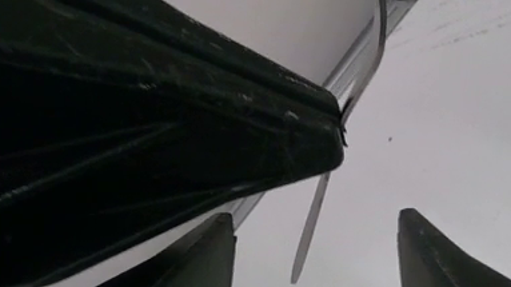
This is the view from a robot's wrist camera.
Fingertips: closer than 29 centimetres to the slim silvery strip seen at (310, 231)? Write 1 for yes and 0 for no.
0

